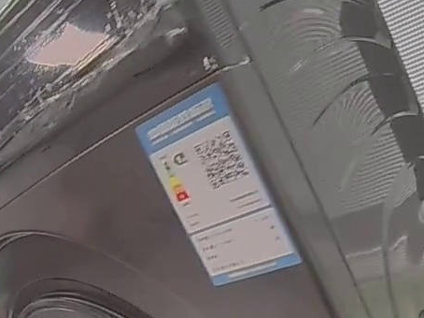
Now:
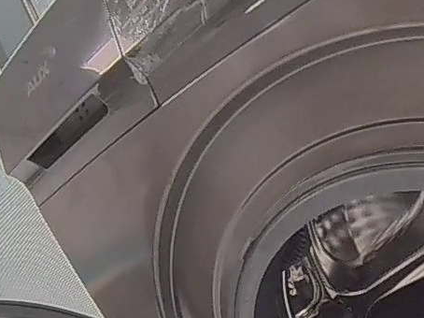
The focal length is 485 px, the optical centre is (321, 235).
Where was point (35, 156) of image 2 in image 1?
out of view
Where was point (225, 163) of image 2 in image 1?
out of view
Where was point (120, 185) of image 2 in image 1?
out of view
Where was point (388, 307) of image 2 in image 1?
out of view
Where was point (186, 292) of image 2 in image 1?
out of view
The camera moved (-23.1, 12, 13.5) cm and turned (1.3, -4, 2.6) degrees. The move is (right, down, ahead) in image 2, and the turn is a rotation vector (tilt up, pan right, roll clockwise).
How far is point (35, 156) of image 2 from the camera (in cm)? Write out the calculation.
Same point in image 1: out of view, so can't triangulate
Depth ≈ 38.3 cm
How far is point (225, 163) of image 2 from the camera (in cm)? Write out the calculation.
Same point in image 1: out of view, so can't triangulate
Depth ≈ 31.7 cm
